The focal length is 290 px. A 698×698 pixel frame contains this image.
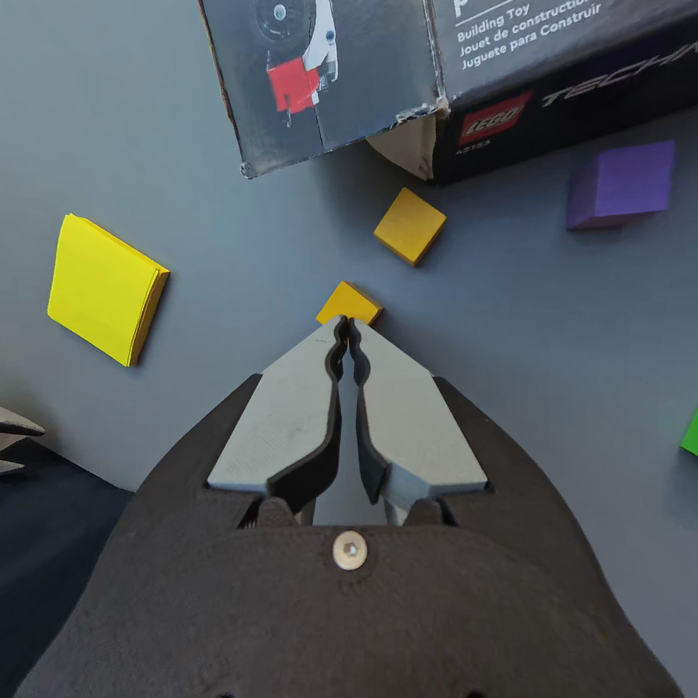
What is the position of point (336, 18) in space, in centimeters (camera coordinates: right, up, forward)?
(-0.4, 10.1, 9.0)

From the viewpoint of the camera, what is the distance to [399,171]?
0.16 m

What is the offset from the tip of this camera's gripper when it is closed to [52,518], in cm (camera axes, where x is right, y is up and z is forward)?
(-21.2, -13.6, 5.8)

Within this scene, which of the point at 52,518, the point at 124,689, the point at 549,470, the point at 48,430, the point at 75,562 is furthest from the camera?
the point at 48,430

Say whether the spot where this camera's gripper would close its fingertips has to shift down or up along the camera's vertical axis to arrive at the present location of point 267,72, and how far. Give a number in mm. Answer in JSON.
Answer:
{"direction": "up", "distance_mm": 76}

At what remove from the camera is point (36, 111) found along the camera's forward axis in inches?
7.93

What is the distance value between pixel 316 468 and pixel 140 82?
256 mm

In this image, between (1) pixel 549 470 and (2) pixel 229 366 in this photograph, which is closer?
(1) pixel 549 470

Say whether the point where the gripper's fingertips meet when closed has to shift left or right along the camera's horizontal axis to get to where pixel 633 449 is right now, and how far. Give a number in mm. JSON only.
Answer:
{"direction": "right", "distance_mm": 153}

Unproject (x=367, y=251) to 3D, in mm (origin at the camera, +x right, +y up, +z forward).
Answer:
(11, 57, 170)

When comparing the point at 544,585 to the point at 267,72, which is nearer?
the point at 544,585

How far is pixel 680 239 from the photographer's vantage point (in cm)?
13.7

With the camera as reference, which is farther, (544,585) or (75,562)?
(75,562)

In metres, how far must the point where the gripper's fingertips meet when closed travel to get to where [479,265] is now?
0.08

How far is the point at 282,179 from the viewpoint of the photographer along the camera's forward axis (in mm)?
174

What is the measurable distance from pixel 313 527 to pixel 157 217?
0.22m

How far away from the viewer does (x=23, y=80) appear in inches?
7.83

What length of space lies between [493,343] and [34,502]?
34.2 cm

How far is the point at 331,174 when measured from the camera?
0.17 meters

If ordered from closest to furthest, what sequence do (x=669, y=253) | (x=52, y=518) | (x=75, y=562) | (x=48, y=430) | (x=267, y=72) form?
(x=267, y=72)
(x=669, y=253)
(x=75, y=562)
(x=52, y=518)
(x=48, y=430)

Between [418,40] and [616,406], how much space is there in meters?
0.18

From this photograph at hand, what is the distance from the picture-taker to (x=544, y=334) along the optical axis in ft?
0.52

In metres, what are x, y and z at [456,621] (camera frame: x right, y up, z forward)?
(0.016, -0.039, 0.042)

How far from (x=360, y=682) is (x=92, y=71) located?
0.31 meters

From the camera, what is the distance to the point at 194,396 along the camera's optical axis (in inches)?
8.48

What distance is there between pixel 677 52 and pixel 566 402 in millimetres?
140

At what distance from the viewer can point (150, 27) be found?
175mm
